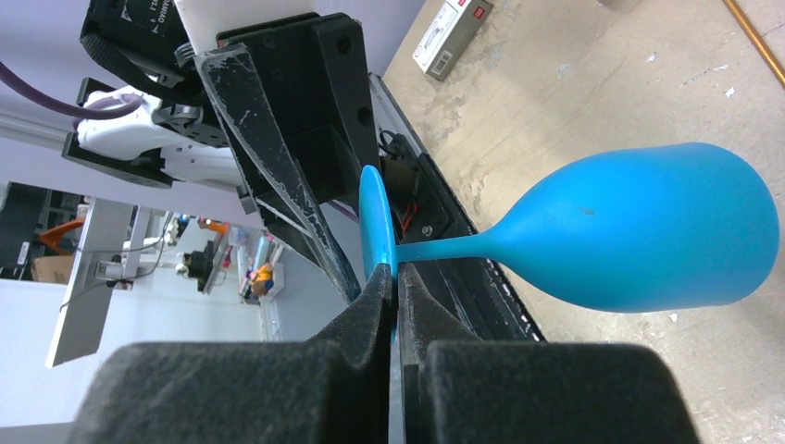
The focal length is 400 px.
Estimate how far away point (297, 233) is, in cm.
21.6
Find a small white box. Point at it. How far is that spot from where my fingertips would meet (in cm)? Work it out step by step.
Where the fingertips would meet: at (395, 269), depth ≈ 15.0 cm
Small white box: at (465, 20), depth ≈ 50.8 cm
Forward = object depth - fingertip depth = 50.8 - 15.0 = 35.8 cm
Right of the fingertips ≈ 8.4 cm
Down from the fingertips ≈ -27.9 cm
Straight-line distance = sqrt(forward^2 + right^2 + down^2) = sqrt(35.8^2 + 8.4^2 + (-27.9)^2) = 46.2 cm
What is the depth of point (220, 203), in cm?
90.4
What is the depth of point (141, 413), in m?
0.031
